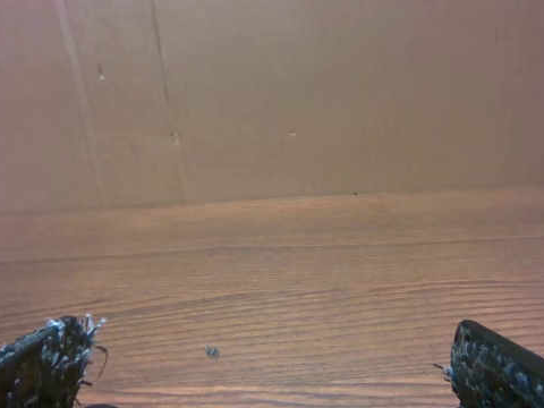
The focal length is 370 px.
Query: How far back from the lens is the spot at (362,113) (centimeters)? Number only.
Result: 58.4
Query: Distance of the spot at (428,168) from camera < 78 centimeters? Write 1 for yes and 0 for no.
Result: 1
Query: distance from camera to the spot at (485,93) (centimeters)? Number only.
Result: 56.7
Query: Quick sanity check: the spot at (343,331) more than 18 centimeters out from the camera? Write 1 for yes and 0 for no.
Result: 1
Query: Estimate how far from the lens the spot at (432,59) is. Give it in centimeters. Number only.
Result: 54.9
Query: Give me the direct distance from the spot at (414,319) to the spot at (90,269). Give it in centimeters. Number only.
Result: 39.3
